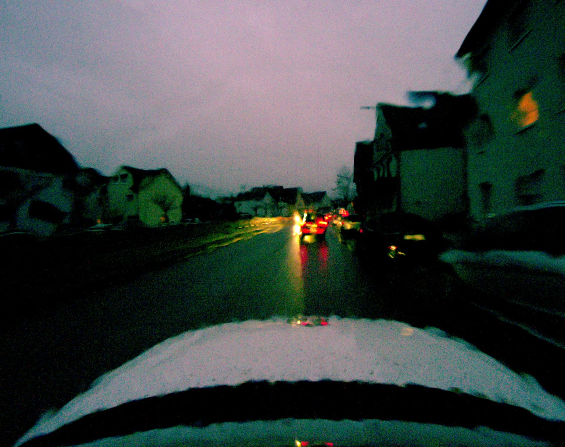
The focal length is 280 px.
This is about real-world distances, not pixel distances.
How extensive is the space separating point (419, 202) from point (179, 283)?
53.5 ft

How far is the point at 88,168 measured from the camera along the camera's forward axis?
31.1 m

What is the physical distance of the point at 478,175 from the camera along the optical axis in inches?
442

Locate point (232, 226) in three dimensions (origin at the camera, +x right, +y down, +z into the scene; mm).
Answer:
(-3476, 169, 19822)

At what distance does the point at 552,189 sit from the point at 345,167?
1794cm

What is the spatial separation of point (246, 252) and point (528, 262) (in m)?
9.56

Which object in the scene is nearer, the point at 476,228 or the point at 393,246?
the point at 476,228

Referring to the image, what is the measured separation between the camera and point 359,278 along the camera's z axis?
646 centimetres

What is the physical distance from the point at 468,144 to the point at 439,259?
1049 cm

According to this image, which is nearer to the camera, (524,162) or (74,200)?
(524,162)

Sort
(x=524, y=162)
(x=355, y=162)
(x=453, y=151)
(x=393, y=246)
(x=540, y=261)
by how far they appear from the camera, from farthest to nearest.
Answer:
(x=355, y=162) > (x=453, y=151) > (x=524, y=162) > (x=393, y=246) > (x=540, y=261)

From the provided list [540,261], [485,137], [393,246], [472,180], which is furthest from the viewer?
[472,180]

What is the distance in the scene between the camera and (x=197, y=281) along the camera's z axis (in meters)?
6.78

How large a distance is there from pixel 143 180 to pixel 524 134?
41.9 meters

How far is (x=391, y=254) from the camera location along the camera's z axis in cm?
737

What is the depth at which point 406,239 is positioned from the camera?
24.1ft

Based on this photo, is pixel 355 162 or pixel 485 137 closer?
pixel 485 137

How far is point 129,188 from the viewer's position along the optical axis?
38970mm

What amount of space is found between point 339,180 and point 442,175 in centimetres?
872

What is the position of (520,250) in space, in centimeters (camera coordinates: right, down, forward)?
(254, 28, 274)

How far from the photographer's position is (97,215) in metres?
42.0

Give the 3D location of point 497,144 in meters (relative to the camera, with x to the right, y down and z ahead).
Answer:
(7.98, -2.87, 9.51)

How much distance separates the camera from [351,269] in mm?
7531
